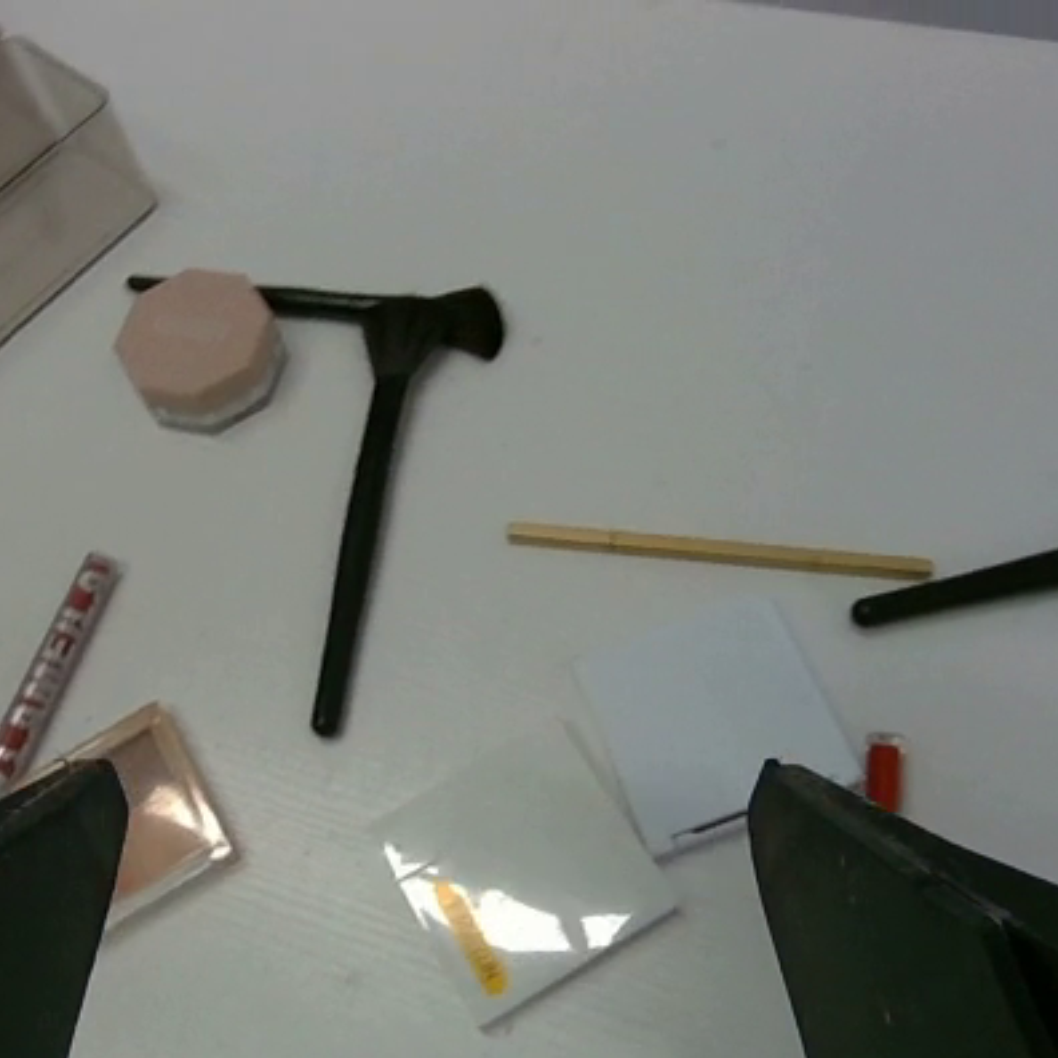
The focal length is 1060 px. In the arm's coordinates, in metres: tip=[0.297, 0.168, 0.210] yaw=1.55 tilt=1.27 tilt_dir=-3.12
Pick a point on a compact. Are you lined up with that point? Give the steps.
Compact: at (199, 348)
Spot straight below the gripper: (531, 959)
Error right in the image: about -0.125 m
Error up in the image: about 0.239 m
Image right, in the arm's axes = (cos(yaw), sin(yaw)) = (cos(1.55), sin(1.55)) = (0.021, 1.000)
Image up, in the arm's axes = (-sin(yaw), cos(yaw)) = (-1.000, 0.021)
Move = error right * image right + error up * image up = -0.125 * (0.021, 1.000) + 0.239 * (-1.000, 0.021) = (-0.242, -0.120) m
New position = tip + move = (0.297, 0.168) + (-0.242, -0.120) = (0.055, 0.048) m
Distance to move = sqrt((-0.242)^2 + (-0.120)^2) = 0.270 m
Lined up (within 0.02 m)? 0.270 >= 0.02, so no
